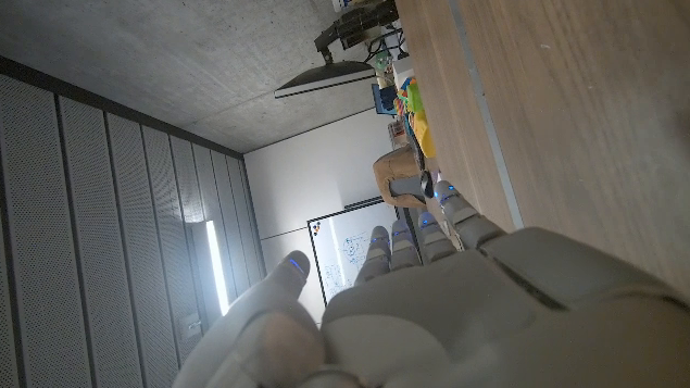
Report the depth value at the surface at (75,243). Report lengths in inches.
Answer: 43.1
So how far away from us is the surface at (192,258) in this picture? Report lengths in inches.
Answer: 65.1
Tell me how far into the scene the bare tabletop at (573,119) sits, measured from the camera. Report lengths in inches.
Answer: 5.9
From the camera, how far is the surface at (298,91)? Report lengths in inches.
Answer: 34.9
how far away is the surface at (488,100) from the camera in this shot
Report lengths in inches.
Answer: 9.7
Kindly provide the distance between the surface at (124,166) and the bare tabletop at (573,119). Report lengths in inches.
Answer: 74.3
